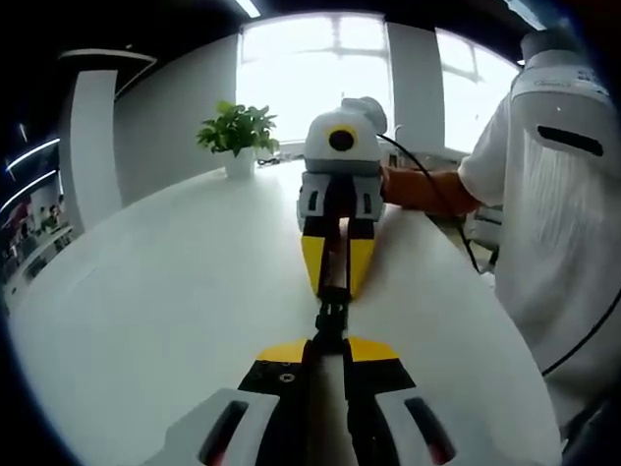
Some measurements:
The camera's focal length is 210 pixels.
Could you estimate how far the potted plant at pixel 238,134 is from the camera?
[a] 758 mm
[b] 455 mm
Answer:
[a] 758 mm
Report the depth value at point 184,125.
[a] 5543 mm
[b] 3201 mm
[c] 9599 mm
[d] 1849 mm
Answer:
[d] 1849 mm
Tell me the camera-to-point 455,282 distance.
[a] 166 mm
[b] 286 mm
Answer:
[a] 166 mm
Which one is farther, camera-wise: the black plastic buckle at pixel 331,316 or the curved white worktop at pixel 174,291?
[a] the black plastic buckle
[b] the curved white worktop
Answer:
[b] the curved white worktop
